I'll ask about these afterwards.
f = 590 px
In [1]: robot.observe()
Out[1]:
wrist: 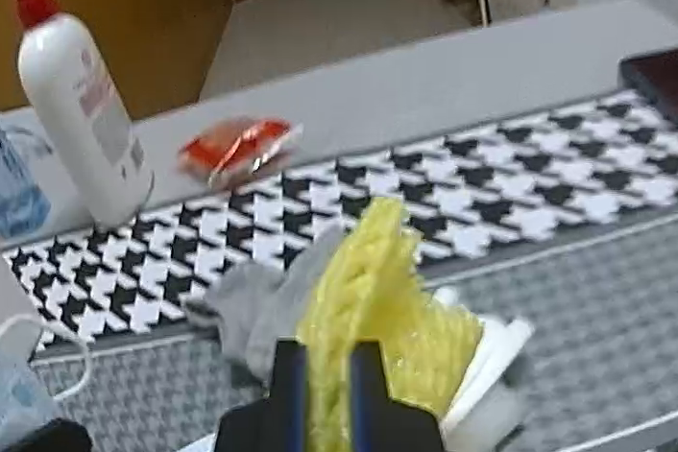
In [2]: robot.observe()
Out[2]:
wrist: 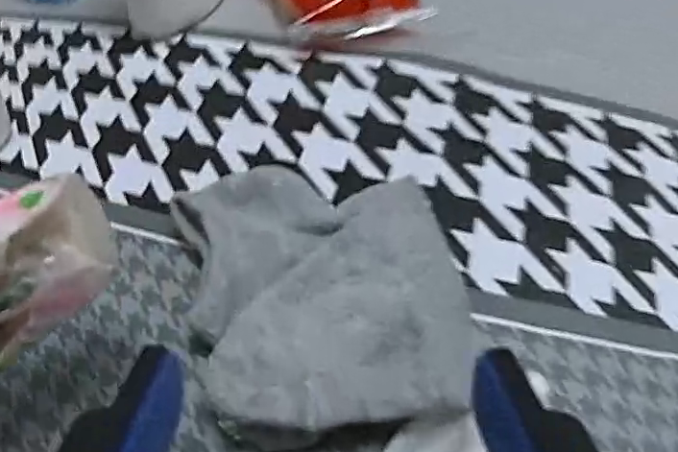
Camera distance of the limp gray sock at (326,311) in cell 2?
6.6 inches
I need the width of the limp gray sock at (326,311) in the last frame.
3.2 inches
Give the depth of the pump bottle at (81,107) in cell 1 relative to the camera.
13.8 inches
